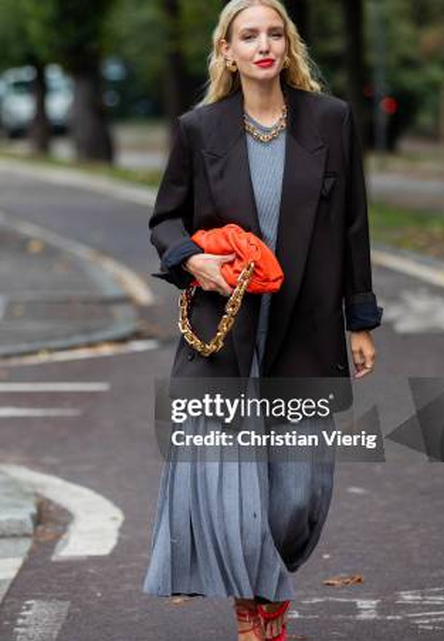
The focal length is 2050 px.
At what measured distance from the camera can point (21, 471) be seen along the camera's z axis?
968 centimetres

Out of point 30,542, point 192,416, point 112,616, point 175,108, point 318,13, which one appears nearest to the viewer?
point 192,416

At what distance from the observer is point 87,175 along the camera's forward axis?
37468 mm

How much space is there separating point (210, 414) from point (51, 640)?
1.18 metres

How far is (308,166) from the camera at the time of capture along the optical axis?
574 centimetres

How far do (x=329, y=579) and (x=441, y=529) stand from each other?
3.32ft

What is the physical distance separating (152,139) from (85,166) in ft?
75.9

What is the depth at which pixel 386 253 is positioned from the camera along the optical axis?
21.5 meters

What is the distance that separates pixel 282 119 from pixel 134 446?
4806mm

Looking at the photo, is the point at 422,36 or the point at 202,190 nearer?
the point at 202,190

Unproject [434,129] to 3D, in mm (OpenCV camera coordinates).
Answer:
(6857, -6147, 65921)

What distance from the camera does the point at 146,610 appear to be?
22.5 ft

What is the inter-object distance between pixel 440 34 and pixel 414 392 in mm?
51703

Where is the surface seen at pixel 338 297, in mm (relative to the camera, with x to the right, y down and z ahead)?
(327, -66, 5768)

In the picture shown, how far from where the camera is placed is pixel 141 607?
6.91 meters

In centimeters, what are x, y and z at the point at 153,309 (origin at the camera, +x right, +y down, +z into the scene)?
(-57, -9, 1701)

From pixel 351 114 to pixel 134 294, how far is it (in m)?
12.4

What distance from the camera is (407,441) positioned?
588 centimetres

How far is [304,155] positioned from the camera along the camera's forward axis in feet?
18.9

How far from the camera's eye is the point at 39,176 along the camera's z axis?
3731 cm

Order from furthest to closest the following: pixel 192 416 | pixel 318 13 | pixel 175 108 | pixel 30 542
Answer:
pixel 318 13
pixel 175 108
pixel 30 542
pixel 192 416

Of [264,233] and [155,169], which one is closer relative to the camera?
[264,233]

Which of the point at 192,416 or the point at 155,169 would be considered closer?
the point at 192,416
